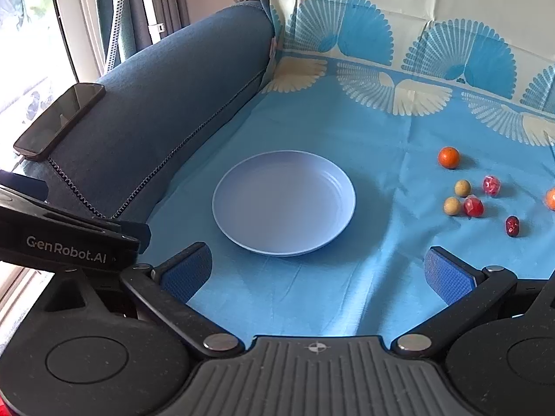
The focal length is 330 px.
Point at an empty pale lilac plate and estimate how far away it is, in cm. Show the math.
Pixel: (284, 202)
Edge pixels: (211, 203), (355, 203)
Apparent size = 355 - 211 = 144 px
Real size ≈ 19.8 cm
Depth = focal length × real size / apparent size = 330 × 19.8 / 144 = 45.4 cm
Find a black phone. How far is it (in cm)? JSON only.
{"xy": [58, 120], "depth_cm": 34.9}
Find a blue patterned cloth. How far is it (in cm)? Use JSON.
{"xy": [400, 140], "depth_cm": 58.9}
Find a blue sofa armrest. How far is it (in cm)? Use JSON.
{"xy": [164, 104], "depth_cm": 47.0}
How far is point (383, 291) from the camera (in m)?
0.36
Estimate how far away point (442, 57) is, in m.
0.68
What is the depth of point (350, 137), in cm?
59.5
